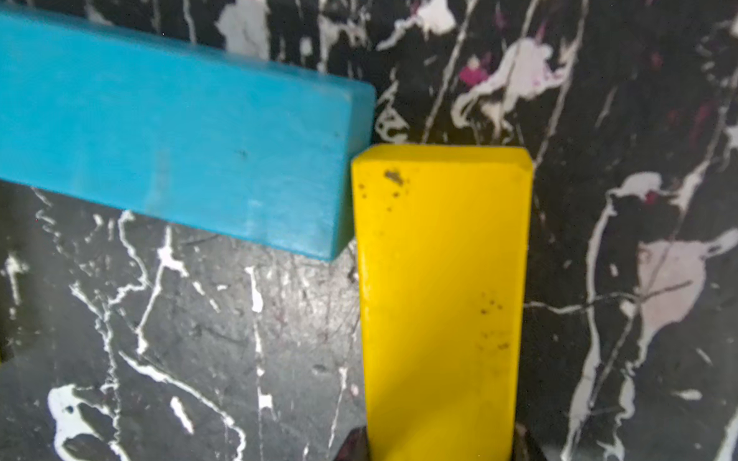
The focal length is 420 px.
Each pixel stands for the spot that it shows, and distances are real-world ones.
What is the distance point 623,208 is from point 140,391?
127 millimetres

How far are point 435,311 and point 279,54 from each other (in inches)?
2.14

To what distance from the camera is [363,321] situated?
80 millimetres

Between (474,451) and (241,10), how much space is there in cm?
9.1

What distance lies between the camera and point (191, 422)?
0.125 meters

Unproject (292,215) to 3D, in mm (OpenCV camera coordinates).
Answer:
(-13, -3, 78)

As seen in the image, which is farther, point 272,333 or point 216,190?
point 272,333

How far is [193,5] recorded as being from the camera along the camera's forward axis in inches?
3.36

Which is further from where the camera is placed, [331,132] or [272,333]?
[272,333]

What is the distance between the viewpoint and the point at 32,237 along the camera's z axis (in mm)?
117

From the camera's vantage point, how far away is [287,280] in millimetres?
101

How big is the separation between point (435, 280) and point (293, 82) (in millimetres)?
38

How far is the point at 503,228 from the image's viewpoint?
0.066 meters

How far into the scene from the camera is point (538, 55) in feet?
0.227

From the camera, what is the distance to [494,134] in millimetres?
76

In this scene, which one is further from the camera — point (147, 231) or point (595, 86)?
point (147, 231)

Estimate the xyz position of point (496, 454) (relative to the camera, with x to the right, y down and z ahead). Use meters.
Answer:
(0.026, 0.041, 0.081)

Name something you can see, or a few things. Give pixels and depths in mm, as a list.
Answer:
- teal-blue block (121, 117): 81 mm
- yellow block (441, 317): 74 mm
